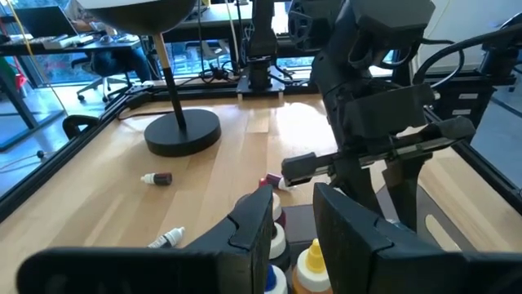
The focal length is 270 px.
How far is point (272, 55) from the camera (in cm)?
65.3
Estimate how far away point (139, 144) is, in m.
0.554
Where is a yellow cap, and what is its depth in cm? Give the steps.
Pixel: (316, 266)
Edge pixels: (310, 247), (317, 273)
Apparent size = √((317 − 310)² + (273 − 247)²) = 27 px
Physical size ≈ 1.9 cm
Depth = focal length × physical size ÷ apparent size = 270 × 1.9 ÷ 27 = 19.0 cm
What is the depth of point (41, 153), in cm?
228.2
